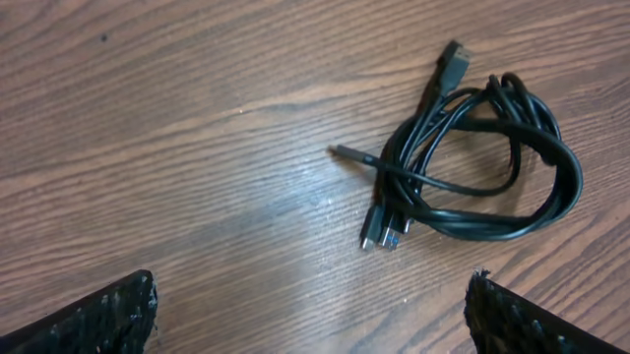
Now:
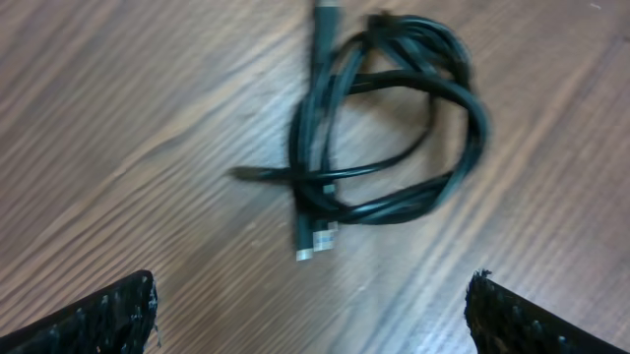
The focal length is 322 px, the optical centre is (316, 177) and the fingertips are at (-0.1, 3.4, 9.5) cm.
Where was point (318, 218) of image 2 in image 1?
[391, 217]
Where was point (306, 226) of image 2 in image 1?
[378, 219]
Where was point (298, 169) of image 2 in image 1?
[394, 164]
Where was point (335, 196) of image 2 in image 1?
[420, 198]
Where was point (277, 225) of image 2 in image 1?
[352, 210]
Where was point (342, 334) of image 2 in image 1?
[371, 336]
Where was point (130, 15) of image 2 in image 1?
[302, 5]
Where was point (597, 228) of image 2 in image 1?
out of view
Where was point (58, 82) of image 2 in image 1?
[227, 26]
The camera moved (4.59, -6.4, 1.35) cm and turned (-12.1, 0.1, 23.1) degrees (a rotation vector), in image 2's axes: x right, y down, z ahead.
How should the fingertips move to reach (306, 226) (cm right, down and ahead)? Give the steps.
Same point in image 1: (378, 219)
Lens distortion: small
With the camera's turn undone = (378, 219) rotated by (12.1, -0.1, -23.1) degrees = (376, 125)
Disparity in y = 125 - 226 = -101 px
Pixels from centre = 125 - 177 = -52 px
Depth = (focal length * move down - pixels from centre * move ahead) / disparity = (322 * (-6.4) - (-52) * 1.35) / (-101) = (-2060.8 - (-70.2)) / (-101) = -1990.6 / (-101) = 19.7 cm
Right of the camera = (x - centre x) * depth / focal length = (306 - 316) * 19.7 / 322 = -0.6 cm
Down from the camera = (y - centre y) * depth / focal length = (226 - 177) * 19.7 / 322 = 3.0 cm
From the fingertips = (right, down, depth) - fingertips = (-0.6, 3.0, 19.7) - (-0.1, 3.4, 9.5) = (-0.5, -0.4, 10.2) cm
Between the fingers? no
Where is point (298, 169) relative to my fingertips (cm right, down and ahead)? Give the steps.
Same point in image 1: (394, 164)
Lens distortion: small
With the camera's turn undone = (394, 164) rotated by (12.1, -0.1, -23.1) degrees = (371, 65)
Disparity in y = 65 - 169 = -104 px
Pixels from centre = 65 - 177 = -112 px
Depth = (focal length * move down - pixels from centre * move ahead) / disparity = (322 * (-6.4) - (-112) * 1.35) / (-104) = (-2060.8 - (-151.2)) / (-104) = -1909.6 / (-104) = 18.4 cm
Right of the camera = (x - centre x) * depth / focal length = (298 - 316) * 18.4 / 322 = -1.0 cm
Down from the camera = (y - centre y) * depth / focal length = (169 - 177) * 18.4 / 322 = -0.5 cm
From the fingertips = (right, down, depth) - fingertips = (-1.0, -0.5, 18.4) - (-0.1, 3.4, 9.5) = (-0.9, -3.9, 8.9) cm
Between the fingers? no
